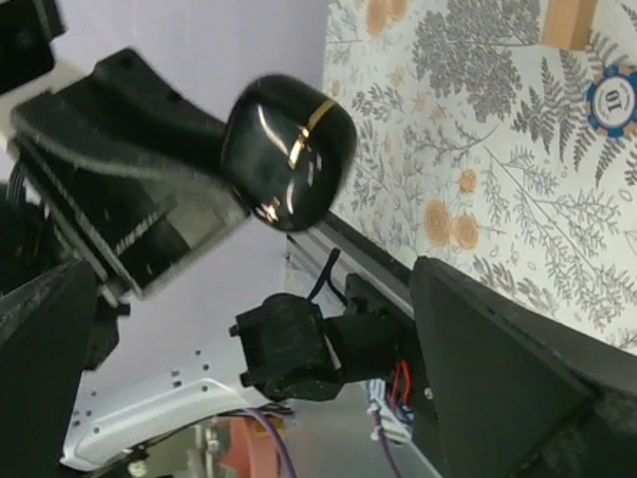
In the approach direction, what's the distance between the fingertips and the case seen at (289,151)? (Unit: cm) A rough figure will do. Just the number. 5
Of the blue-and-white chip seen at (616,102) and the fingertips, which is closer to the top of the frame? the blue-and-white chip seen at (616,102)
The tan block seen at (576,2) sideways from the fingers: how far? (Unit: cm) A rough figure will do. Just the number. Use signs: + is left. -19
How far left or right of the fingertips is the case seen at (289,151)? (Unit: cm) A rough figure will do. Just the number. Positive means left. -1
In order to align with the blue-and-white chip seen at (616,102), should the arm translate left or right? right
